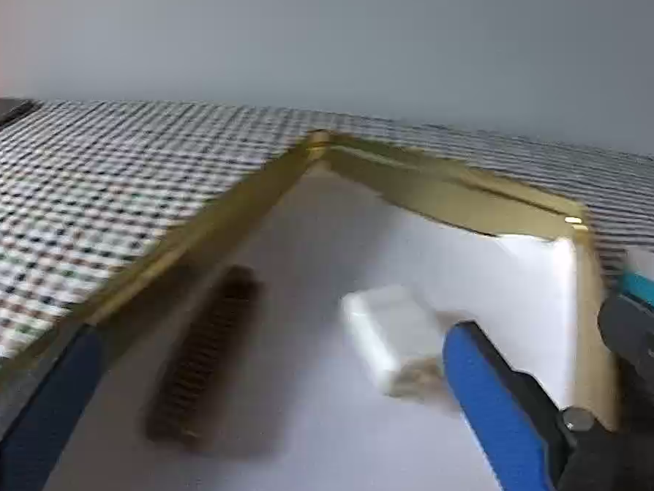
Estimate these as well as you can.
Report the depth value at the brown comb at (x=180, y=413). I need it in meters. I'd say 0.148m.
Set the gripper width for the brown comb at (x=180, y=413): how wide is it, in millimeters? I'd say 23mm.
